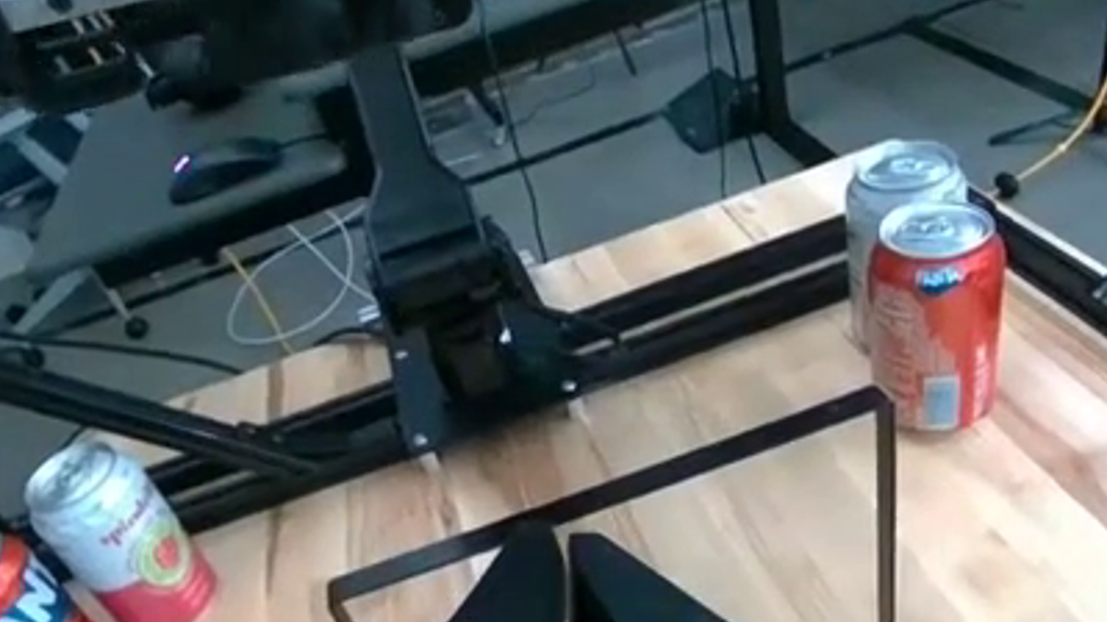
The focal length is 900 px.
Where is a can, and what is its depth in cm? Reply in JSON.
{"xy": [939, 254], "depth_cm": 45.0}
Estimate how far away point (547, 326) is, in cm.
64.4
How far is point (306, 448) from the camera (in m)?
0.635
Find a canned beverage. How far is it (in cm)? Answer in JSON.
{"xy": [101, 515], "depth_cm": 50.0}
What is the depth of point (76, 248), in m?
0.943
